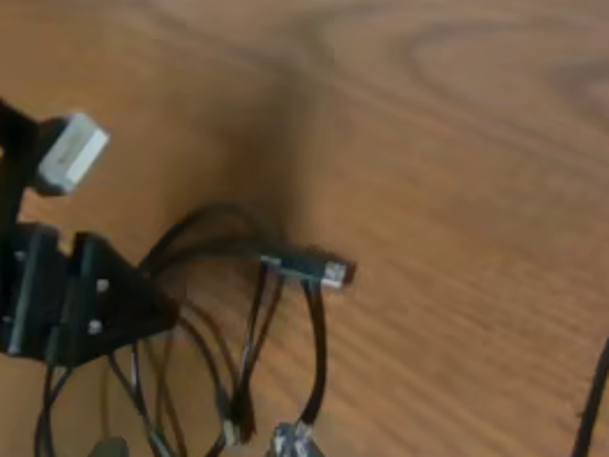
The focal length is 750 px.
Query: Find the real distance, not the image one, between pixel (446, 204) and pixel (522, 204). Report lengths in cm.
Result: Straight-line distance, pixel (446, 204) to pixel (522, 204): 4.2 cm.
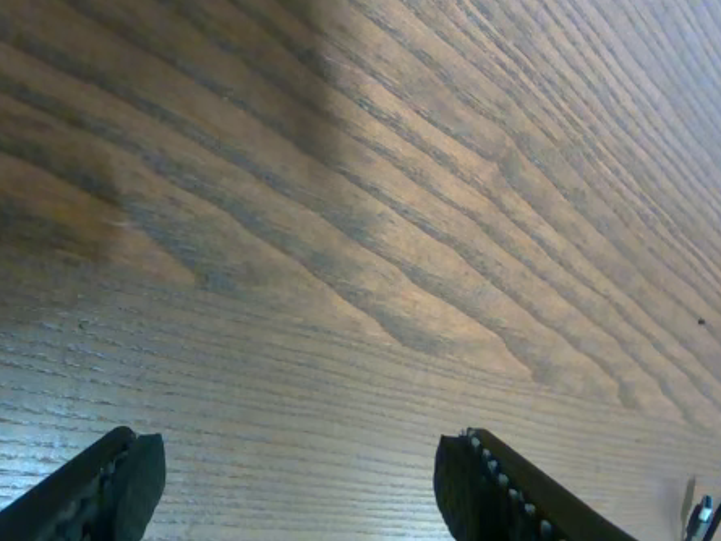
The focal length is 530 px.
Query: Find the real distance, not the image one, between pixel (73, 120) and pixel (204, 83). Report lengths in cm.
Result: Straight-line distance, pixel (73, 120) to pixel (204, 83): 3.2 cm.
